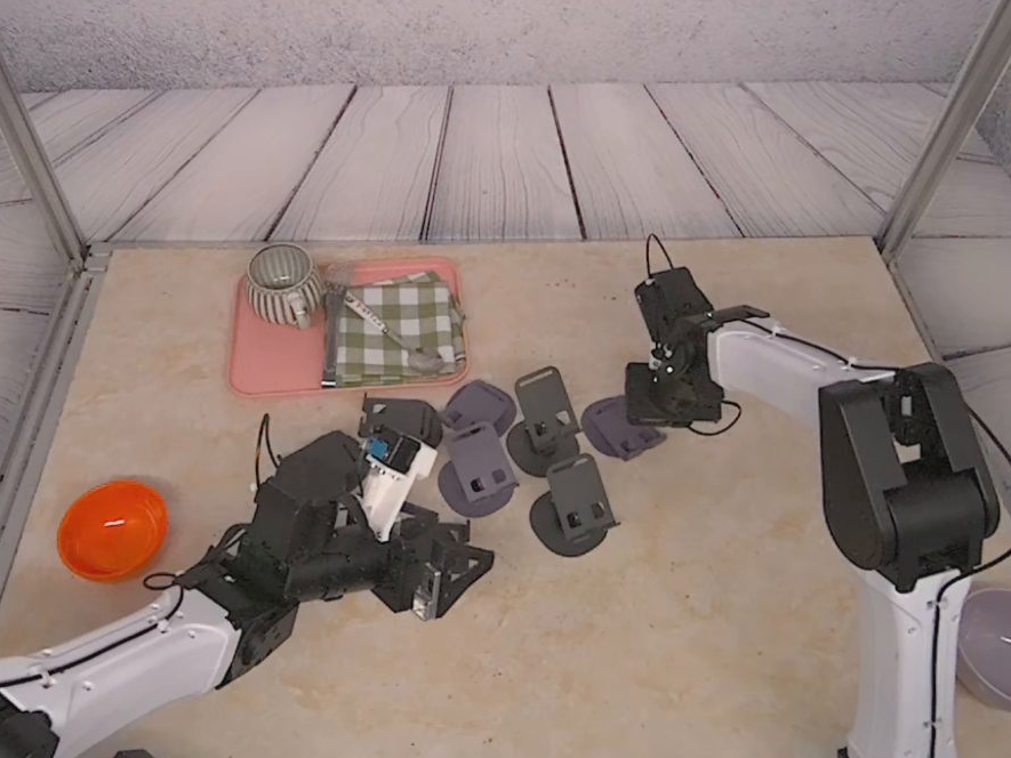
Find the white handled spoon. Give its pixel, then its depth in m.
(430, 361), 1.078 m
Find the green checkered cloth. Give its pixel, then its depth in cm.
(422, 311), 114.4 cm
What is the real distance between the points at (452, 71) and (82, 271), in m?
0.613
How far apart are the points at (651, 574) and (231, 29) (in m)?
0.783
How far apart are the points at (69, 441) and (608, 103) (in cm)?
78.6
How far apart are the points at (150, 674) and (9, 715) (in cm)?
9.3
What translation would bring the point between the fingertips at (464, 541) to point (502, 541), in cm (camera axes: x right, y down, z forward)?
4.5, 3.5, 12.9
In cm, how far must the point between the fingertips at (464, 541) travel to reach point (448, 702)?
16.4
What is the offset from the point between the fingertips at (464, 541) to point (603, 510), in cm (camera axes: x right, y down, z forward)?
15.1, -0.7, 9.7
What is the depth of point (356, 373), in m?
1.068
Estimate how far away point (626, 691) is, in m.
0.843
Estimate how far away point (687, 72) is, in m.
1.076
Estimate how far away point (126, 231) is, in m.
1.266
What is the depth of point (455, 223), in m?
1.254
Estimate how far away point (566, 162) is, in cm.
117.8
